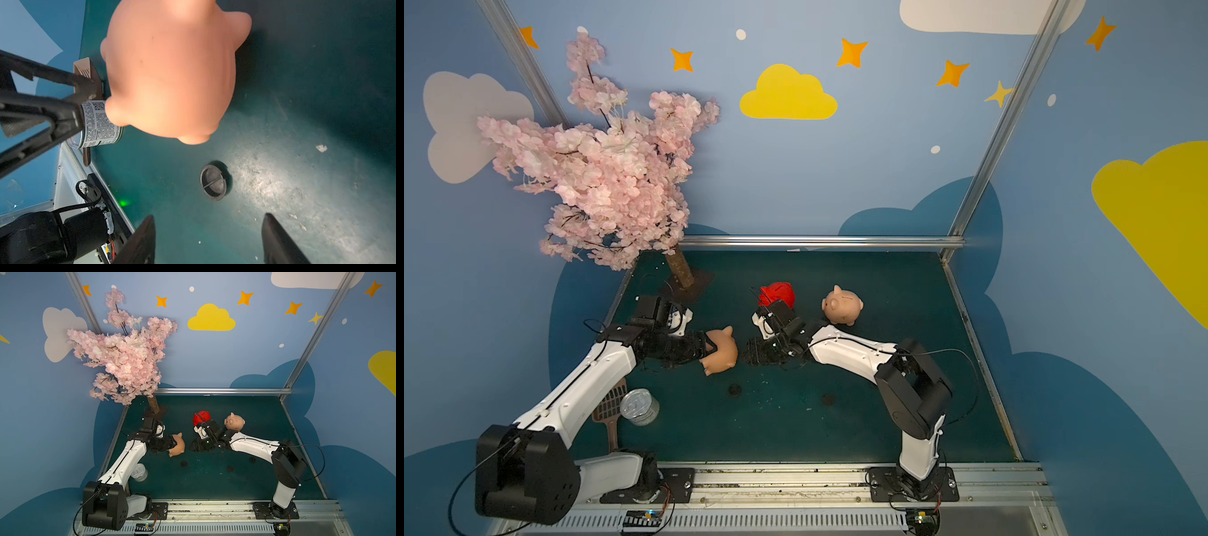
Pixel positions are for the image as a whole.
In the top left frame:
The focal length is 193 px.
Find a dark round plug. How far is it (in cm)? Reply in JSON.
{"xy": [215, 180], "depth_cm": 20.7}
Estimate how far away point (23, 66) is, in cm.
14.1
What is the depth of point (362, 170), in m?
0.134
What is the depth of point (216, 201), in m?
0.205
